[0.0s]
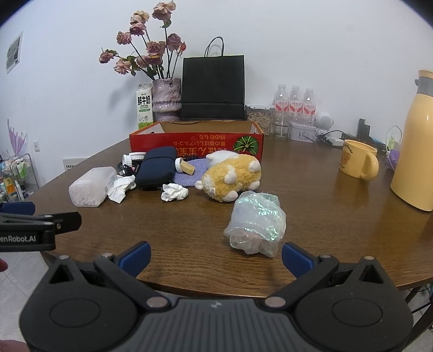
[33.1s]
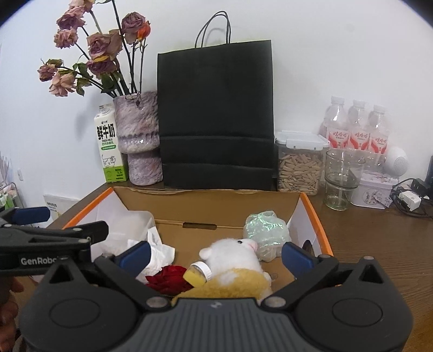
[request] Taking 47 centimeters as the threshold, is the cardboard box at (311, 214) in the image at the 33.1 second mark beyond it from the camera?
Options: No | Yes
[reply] No
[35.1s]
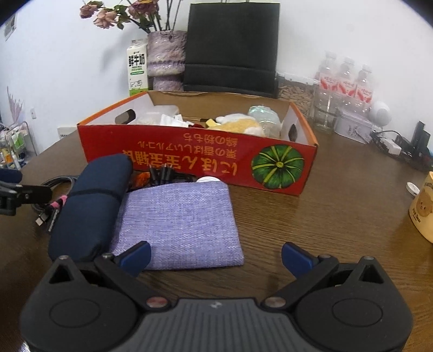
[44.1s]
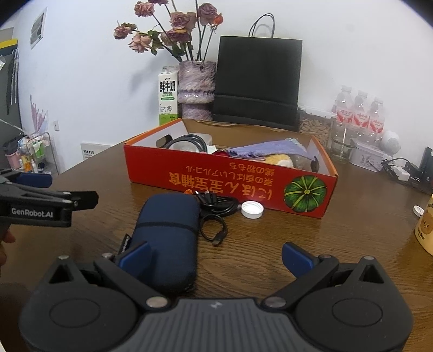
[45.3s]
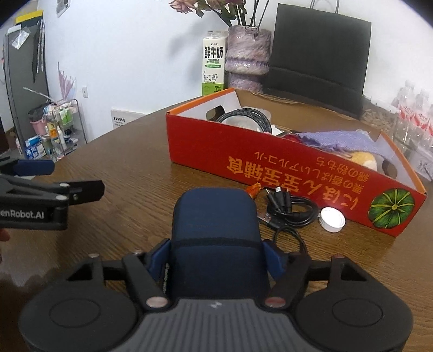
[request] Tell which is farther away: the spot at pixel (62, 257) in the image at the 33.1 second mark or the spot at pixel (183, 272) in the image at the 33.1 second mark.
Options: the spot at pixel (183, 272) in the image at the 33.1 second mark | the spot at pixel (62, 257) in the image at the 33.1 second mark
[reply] the spot at pixel (183, 272) in the image at the 33.1 second mark
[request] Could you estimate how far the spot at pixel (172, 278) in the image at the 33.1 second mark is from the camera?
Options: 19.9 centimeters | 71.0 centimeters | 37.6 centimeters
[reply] 19.9 centimeters
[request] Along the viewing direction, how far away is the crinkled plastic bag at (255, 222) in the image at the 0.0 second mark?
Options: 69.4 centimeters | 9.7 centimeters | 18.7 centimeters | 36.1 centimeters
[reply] 18.7 centimeters
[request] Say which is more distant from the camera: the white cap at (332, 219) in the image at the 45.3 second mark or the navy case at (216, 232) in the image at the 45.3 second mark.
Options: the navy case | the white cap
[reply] the white cap
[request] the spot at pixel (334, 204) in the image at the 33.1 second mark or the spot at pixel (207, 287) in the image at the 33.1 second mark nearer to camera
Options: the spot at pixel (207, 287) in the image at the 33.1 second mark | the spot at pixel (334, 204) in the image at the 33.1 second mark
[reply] the spot at pixel (207, 287) in the image at the 33.1 second mark
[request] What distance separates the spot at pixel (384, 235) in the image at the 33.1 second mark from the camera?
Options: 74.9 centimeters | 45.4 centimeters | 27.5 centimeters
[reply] 27.5 centimeters
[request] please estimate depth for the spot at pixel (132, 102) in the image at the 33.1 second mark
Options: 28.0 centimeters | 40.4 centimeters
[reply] 40.4 centimeters
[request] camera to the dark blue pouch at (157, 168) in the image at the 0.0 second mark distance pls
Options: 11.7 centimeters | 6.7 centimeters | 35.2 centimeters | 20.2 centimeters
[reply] 35.2 centimeters
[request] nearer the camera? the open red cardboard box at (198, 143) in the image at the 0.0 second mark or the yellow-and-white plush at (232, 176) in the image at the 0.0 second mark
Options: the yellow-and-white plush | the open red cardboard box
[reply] the yellow-and-white plush
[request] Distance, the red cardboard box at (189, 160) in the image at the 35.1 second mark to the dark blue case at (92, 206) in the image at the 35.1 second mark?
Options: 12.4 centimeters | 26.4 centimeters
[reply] 12.4 centimeters
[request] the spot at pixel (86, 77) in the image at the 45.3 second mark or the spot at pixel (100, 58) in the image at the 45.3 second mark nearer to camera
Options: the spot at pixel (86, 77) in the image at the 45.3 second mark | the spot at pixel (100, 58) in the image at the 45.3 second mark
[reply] the spot at pixel (100, 58) in the image at the 45.3 second mark
